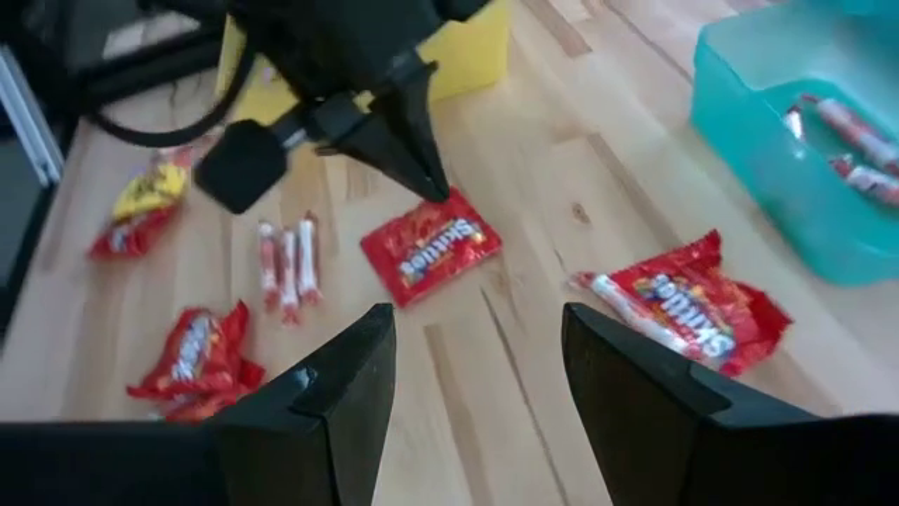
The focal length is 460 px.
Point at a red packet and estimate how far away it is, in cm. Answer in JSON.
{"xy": [431, 243], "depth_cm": 31.8}
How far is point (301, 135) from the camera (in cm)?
22.5
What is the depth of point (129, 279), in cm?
36.8
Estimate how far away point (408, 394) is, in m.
0.271
